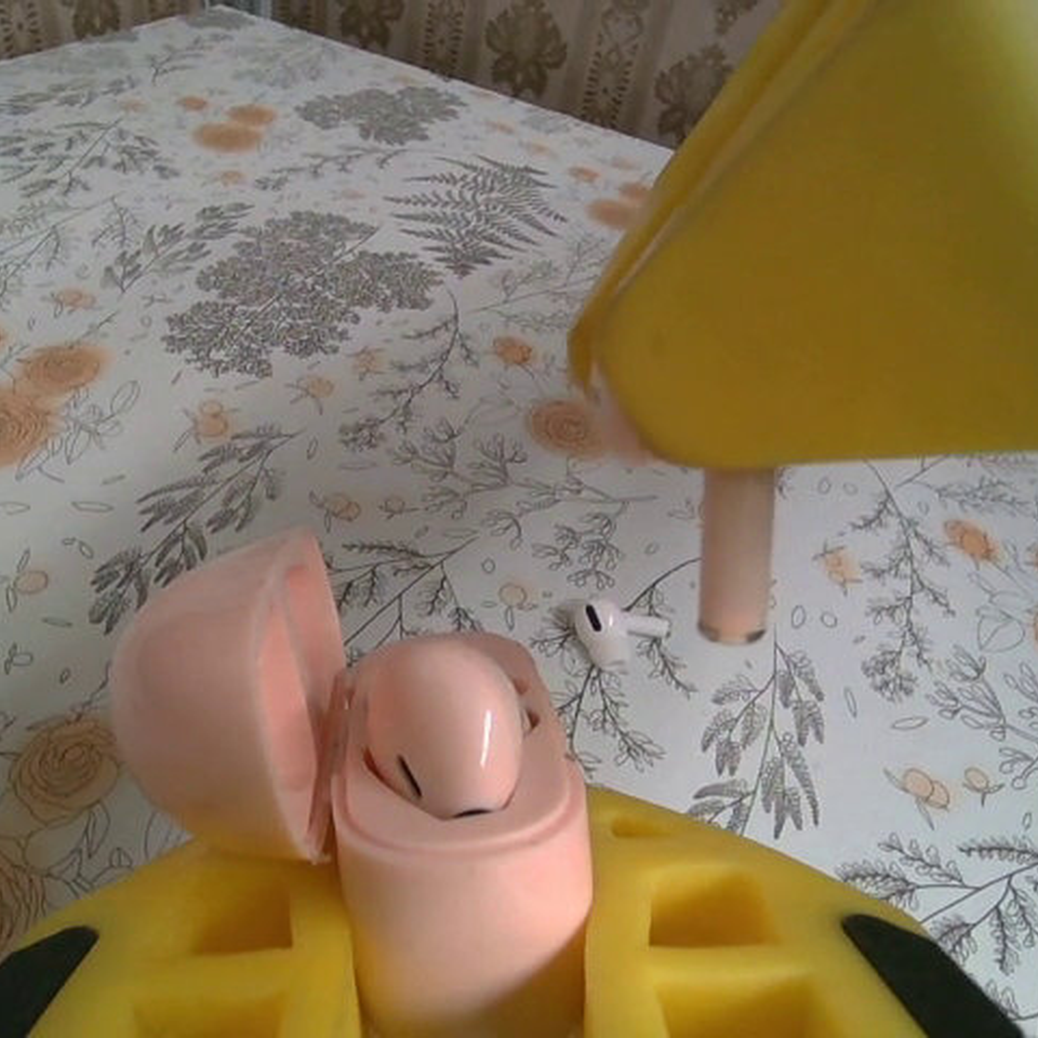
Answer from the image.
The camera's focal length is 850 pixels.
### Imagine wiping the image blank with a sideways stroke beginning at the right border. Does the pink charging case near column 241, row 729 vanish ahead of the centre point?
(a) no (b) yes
(a) no

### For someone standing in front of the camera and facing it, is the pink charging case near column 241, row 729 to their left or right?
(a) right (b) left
(a) right

